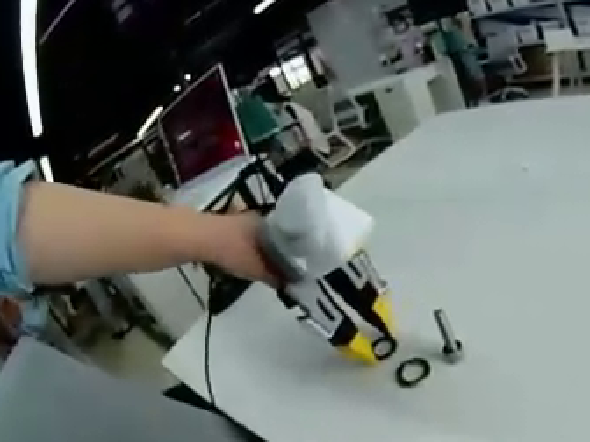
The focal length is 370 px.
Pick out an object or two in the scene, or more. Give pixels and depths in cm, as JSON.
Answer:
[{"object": "flat washer", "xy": [413, 372], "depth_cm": 31.6}, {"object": "stud", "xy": [448, 337], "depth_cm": 30.4}]

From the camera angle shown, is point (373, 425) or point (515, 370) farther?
point (373, 425)

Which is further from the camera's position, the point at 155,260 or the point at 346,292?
the point at 346,292

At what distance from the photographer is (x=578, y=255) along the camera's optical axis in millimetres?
323

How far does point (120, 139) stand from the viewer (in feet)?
17.845

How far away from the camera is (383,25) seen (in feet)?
15.707

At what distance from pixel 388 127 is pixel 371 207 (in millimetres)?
3048

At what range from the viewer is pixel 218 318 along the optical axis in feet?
2.158

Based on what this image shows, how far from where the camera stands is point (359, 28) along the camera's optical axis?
500.3 cm

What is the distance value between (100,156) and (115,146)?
27.5 cm

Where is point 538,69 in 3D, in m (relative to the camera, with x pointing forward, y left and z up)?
(3.943, -3.034, 2.249)

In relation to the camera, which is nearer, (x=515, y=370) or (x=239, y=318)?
(x=515, y=370)

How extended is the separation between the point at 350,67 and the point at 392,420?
5695 mm

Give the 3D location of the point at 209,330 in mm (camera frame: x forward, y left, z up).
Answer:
(631, 157, -186)

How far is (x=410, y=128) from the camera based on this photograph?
340.4 centimetres

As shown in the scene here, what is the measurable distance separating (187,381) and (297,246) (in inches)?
15.16

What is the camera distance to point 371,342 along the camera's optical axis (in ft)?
1.262

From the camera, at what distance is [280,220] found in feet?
0.896
